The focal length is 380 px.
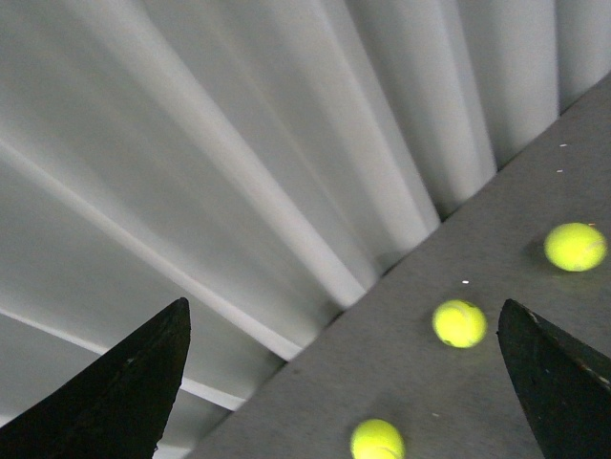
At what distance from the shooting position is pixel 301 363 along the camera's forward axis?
0.706m

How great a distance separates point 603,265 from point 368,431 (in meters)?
0.408

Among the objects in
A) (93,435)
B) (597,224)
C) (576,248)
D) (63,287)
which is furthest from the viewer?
(597,224)

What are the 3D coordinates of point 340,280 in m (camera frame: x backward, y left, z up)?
(-0.642, -0.059, -0.076)

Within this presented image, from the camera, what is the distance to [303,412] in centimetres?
64.7

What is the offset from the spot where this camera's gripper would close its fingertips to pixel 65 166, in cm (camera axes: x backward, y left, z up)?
(-27.7, 24.9, 9.0)

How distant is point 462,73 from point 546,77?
0.228 m

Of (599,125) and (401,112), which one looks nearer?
(401,112)

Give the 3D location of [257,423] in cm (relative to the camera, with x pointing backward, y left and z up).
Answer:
(-67.9, 8.6, -33.6)

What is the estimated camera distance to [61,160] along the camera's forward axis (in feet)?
1.233

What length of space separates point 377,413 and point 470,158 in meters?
0.426

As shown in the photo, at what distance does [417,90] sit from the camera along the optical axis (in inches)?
20.80

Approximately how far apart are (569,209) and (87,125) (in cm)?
69.2

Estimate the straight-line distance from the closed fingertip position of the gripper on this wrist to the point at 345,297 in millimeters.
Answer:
591

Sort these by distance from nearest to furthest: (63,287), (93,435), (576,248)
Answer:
1. (93,435)
2. (63,287)
3. (576,248)

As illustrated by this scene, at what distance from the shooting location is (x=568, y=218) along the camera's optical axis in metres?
0.604

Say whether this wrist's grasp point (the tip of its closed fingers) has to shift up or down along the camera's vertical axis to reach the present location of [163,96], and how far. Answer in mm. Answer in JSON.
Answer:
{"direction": "up", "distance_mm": 168}

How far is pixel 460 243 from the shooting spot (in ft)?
2.247

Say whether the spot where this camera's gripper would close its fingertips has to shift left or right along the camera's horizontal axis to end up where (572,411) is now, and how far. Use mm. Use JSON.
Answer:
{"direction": "right", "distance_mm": 44}

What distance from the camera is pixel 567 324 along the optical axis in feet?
1.686

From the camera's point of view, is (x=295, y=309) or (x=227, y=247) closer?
(x=227, y=247)

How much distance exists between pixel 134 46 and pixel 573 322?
622mm

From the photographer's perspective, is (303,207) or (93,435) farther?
(303,207)

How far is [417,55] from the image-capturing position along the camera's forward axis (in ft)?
1.616

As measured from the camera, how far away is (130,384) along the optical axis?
73 mm

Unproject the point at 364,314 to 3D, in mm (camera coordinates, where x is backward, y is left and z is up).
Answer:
(-700, -109, -144)

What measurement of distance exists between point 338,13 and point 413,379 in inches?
20.10
